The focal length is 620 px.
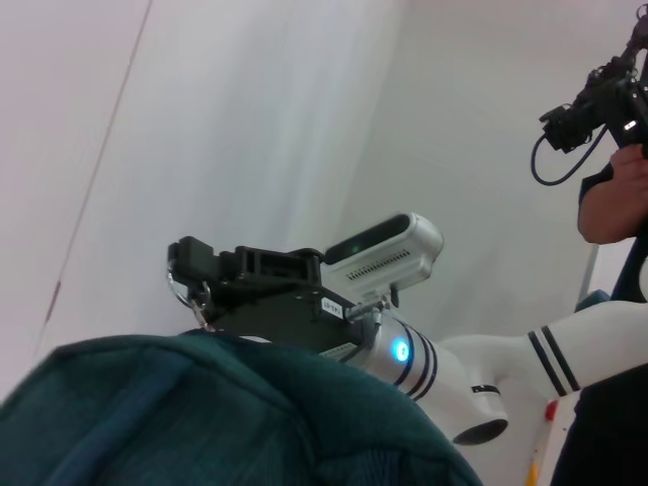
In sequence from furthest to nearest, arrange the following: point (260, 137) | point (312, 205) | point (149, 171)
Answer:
point (312, 205) → point (260, 137) → point (149, 171)

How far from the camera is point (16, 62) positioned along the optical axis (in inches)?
19.30

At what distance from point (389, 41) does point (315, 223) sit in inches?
17.72

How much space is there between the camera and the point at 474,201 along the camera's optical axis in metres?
1.383

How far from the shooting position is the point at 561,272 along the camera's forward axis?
1363 millimetres

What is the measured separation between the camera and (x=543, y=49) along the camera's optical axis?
4.599 feet

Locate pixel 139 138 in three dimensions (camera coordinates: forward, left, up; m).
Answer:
(0.661, 0.190, 0.115)

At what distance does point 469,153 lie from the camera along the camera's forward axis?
4.570 feet

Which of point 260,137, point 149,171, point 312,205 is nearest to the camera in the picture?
point 149,171

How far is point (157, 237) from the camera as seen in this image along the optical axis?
0.751m

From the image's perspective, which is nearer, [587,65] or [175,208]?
[175,208]

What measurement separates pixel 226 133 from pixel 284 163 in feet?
0.716

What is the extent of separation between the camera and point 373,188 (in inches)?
54.84

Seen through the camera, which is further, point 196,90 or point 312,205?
point 312,205

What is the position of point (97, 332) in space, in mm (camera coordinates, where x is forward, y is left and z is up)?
(706, 249, -99)

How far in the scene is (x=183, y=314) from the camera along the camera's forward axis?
0.876 metres

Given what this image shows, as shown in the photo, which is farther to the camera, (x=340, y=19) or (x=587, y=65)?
(x=587, y=65)

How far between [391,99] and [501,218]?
366 millimetres

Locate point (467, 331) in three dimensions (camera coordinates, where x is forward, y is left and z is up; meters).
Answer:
(1.354, -0.328, -0.189)

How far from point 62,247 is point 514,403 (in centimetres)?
101.2

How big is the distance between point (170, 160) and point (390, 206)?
74.2cm

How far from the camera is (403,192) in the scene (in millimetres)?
1390

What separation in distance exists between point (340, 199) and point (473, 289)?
355mm
